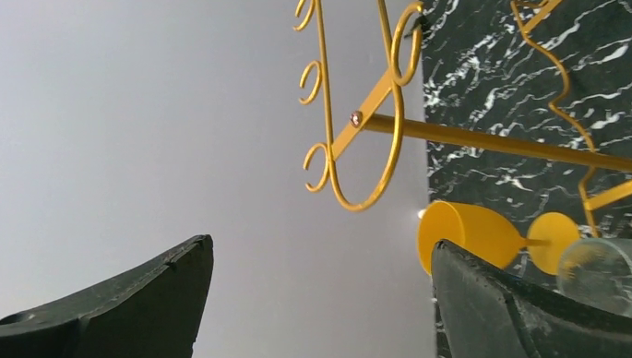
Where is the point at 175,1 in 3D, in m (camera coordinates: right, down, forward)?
(-0.236, -0.298, 0.688)

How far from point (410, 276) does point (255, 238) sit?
28.0cm

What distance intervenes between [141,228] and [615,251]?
57.3cm

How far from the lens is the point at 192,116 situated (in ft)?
2.136

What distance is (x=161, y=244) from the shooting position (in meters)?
0.593

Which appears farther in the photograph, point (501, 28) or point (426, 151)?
point (426, 151)

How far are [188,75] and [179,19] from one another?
100mm

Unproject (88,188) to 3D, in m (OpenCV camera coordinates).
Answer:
(-0.329, 0.014, 0.582)

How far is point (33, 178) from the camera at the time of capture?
56.4 cm

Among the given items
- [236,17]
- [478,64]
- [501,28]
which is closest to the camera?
[501,28]

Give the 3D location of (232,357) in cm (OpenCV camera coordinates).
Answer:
(-12.3, 26.5, 58.1)

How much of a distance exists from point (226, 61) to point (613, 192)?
584 mm

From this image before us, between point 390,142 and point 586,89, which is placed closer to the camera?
point 586,89

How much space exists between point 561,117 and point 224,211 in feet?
1.588

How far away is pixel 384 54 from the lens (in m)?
0.792

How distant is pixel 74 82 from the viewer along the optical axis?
60.9cm

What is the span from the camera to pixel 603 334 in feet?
0.190

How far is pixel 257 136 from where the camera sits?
2.216 ft

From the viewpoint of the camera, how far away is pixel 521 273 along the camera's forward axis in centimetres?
50.9

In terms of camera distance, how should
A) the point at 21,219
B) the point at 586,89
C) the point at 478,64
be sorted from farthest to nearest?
1. the point at 478,64
2. the point at 21,219
3. the point at 586,89

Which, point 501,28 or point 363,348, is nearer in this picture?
point 501,28

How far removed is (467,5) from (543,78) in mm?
236

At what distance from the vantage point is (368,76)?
2.523ft
